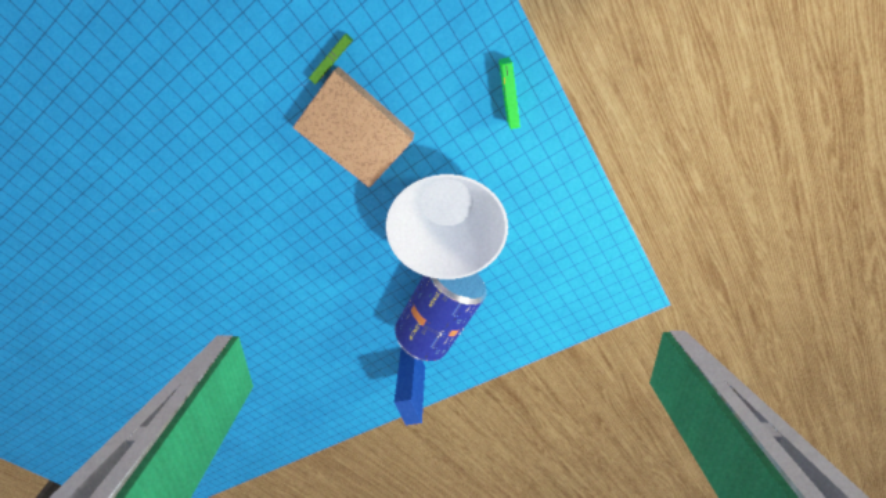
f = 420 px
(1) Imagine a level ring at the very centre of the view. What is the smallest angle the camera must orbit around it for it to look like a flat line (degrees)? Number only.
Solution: 56
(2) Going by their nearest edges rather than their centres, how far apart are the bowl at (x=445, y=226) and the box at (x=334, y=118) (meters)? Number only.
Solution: 0.03
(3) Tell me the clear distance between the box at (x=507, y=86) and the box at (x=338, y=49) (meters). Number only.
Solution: 0.13
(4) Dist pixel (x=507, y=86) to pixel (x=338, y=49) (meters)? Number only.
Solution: 0.15
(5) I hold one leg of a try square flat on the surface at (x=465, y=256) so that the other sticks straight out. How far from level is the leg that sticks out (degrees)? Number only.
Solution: 26
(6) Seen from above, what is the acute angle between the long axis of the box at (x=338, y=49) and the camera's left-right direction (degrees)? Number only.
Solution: 43
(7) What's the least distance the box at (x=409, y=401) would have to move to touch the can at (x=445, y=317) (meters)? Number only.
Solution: 0.05
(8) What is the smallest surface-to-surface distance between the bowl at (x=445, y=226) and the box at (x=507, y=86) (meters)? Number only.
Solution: 0.06
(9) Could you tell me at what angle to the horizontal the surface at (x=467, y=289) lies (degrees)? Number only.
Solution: 90
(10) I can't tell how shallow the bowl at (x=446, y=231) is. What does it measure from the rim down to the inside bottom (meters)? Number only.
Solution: 0.06
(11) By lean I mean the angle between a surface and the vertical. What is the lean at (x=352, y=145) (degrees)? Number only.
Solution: 90
